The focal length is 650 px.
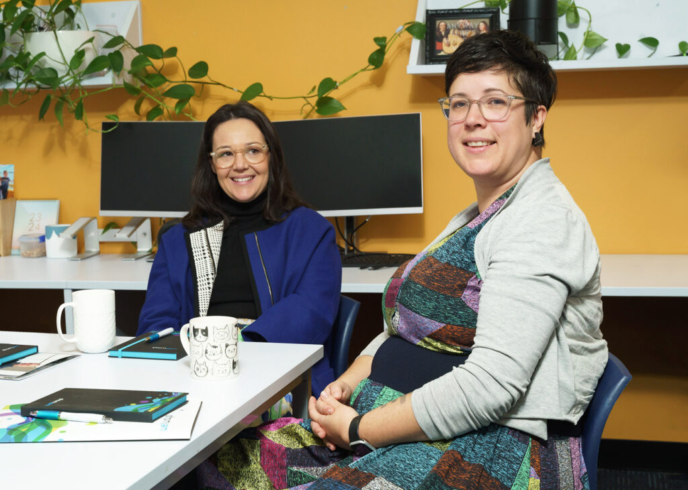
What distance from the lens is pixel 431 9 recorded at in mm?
2432

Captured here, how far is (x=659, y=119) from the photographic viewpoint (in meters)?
2.41

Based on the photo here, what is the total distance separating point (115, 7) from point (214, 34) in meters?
0.46

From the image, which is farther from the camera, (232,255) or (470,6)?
(470,6)

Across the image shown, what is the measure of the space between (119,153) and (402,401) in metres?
2.01

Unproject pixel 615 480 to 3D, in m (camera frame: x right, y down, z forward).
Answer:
(0.98, 0.85, 2.35)

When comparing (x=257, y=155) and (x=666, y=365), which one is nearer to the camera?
(x=257, y=155)

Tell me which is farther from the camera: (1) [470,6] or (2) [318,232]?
(1) [470,6]

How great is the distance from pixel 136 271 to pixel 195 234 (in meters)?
0.60

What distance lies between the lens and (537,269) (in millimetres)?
960

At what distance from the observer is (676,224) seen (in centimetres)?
243

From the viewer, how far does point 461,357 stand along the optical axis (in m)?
1.12

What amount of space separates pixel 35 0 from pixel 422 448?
2706mm

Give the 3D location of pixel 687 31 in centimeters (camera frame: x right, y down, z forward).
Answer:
(124, -77, 234)

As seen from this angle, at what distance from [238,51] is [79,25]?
0.71 m

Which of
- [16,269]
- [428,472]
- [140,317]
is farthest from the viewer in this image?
[16,269]

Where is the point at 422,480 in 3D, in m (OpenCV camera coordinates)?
(0.12, 0.35, 0.95)

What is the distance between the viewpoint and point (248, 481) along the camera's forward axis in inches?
44.3

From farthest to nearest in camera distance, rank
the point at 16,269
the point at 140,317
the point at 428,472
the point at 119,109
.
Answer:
the point at 119,109 → the point at 16,269 → the point at 140,317 → the point at 428,472

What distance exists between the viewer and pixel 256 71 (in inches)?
107

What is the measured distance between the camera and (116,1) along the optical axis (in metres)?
2.79

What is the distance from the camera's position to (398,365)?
1.20 m

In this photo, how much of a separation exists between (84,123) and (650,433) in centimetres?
267
